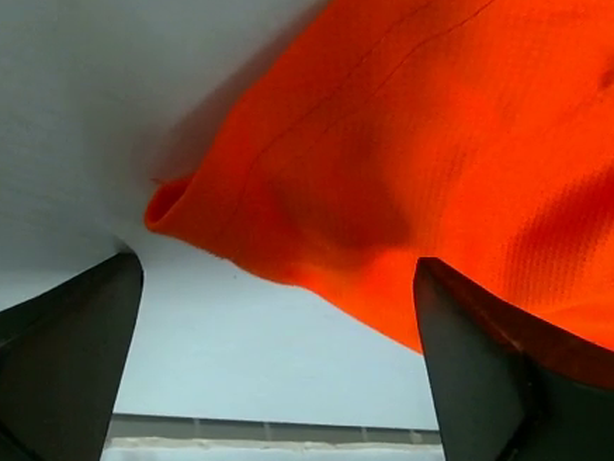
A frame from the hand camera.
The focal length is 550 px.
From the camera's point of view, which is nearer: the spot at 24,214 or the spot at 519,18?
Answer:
The spot at 519,18.
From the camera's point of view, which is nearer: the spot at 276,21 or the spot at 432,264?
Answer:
The spot at 276,21.
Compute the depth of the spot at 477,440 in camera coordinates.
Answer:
9.9 cm.
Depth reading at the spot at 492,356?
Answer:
9.0 cm.
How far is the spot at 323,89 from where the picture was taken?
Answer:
10.6 cm.
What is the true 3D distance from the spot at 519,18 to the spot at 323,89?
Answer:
3.8 cm.
